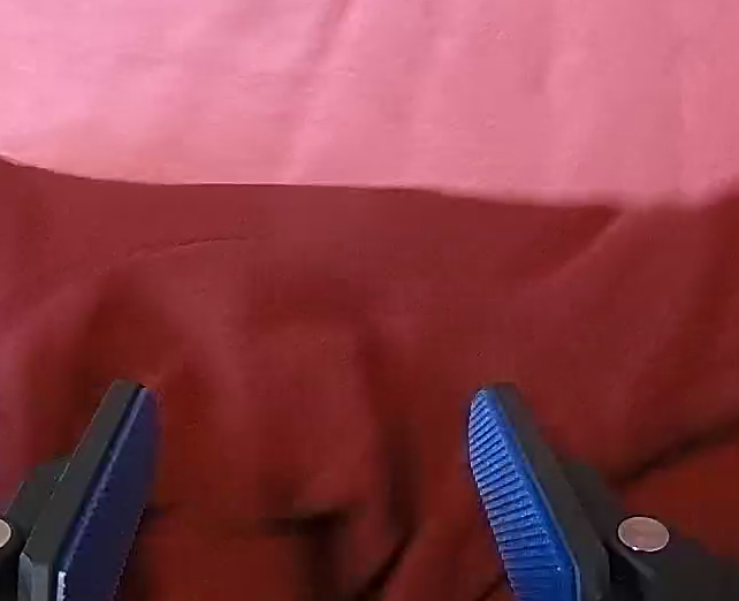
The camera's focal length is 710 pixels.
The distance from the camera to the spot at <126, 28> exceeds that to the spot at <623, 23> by 9.7cm.
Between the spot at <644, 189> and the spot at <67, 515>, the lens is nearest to the spot at <67, 515>.
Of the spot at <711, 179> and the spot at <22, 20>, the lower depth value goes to the spot at <711, 179>.
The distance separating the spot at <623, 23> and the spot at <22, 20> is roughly 37.7cm.
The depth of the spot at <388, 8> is 30.4cm.
